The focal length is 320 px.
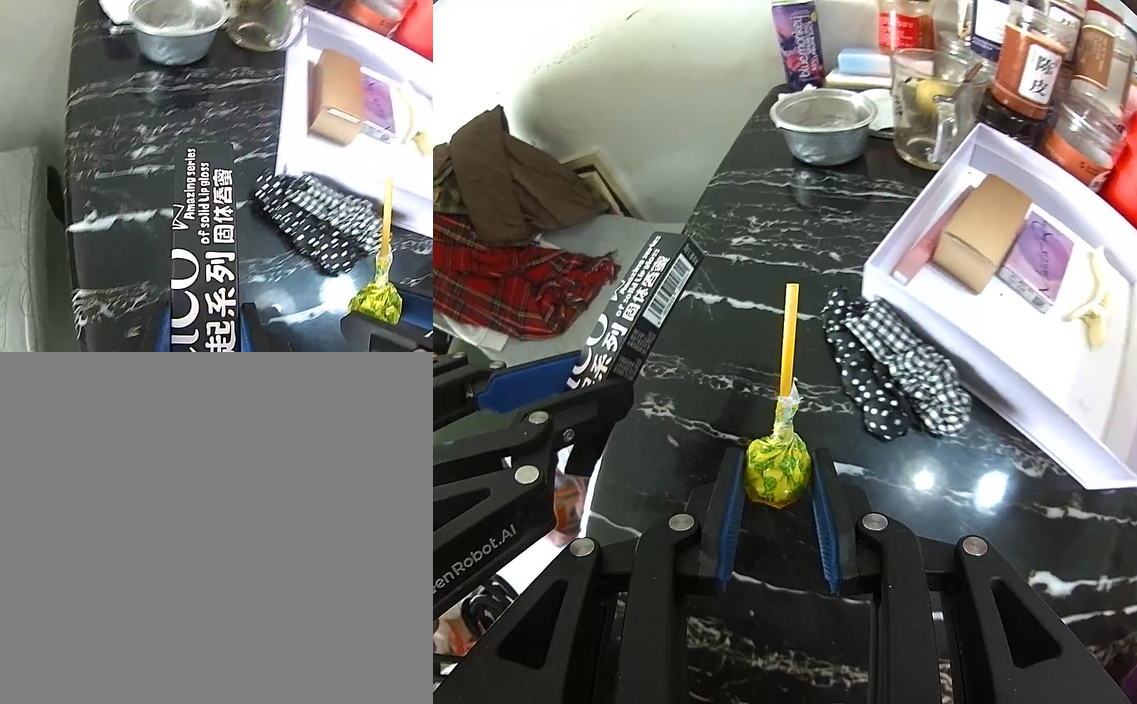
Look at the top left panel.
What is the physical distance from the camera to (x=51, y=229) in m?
0.585

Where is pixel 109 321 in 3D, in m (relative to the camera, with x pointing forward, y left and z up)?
(0.193, 0.074, -0.098)

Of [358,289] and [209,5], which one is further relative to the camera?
[209,5]

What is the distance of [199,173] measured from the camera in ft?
0.430

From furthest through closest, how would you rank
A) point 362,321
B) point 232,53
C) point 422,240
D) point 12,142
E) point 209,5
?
point 12,142, point 232,53, point 209,5, point 422,240, point 362,321

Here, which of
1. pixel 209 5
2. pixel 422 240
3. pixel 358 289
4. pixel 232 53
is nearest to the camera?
pixel 358 289

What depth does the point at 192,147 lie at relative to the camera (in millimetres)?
137

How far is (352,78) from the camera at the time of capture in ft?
0.964

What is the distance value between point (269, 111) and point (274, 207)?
0.372ft

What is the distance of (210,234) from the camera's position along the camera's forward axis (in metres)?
0.120

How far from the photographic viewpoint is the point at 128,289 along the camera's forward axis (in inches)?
8.12

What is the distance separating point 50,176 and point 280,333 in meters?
0.617

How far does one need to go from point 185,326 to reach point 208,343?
0.010 m

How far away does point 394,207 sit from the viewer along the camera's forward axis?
24.3cm

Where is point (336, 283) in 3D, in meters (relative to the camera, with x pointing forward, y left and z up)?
(0.230, -0.097, -0.082)

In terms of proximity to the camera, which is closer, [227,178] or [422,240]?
[227,178]

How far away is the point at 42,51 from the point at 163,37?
1.154 ft

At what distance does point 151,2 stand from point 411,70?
1.076 ft

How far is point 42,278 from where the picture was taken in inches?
18.95

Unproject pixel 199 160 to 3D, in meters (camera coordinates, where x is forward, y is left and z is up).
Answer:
(0.134, 0.007, 0.007)

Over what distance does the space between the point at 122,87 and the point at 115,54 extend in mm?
56

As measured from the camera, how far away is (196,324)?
0.340ft

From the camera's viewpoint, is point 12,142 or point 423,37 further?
point 12,142
